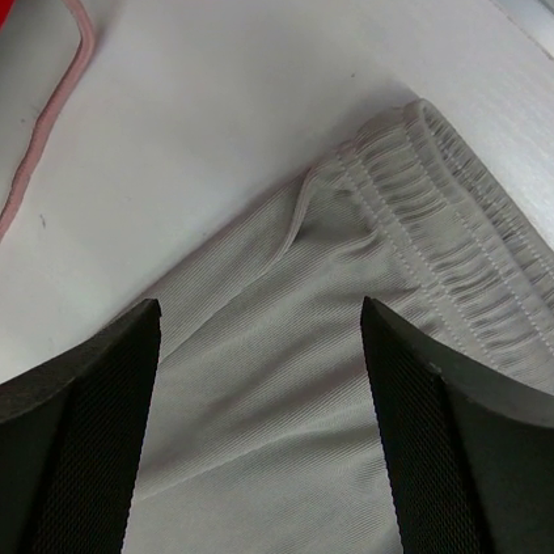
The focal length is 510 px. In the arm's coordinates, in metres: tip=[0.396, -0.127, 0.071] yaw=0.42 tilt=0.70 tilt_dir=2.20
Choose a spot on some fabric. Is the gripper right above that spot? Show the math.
Fabric: at (262, 430)
Going straight down, the gripper lands at: (284, 267)
Offset right in the picture ≈ -0.010 m
Offset up in the picture ≈ -0.073 m
Picture right, in the arm's axes = (cos(yaw), sin(yaw)) = (cos(0.42), sin(0.42)) = (0.913, 0.408)
Picture up, in the arm's axes = (-sin(yaw), cos(yaw)) = (-0.408, 0.913)
Move = offset right × picture right + offset up × picture up = -0.010 × (0.913, 0.408) + (-0.073) × (-0.408, 0.913) = (0.021, -0.071) m
Target = tip + move = (0.396, -0.127) + (0.021, -0.071) = (0.417, -0.198) m
Distance to move = √(0.021² + (-0.071)²) = 0.074 m
Lined up (within 0.02 m)? 0.074 ≥ 0.02, so no
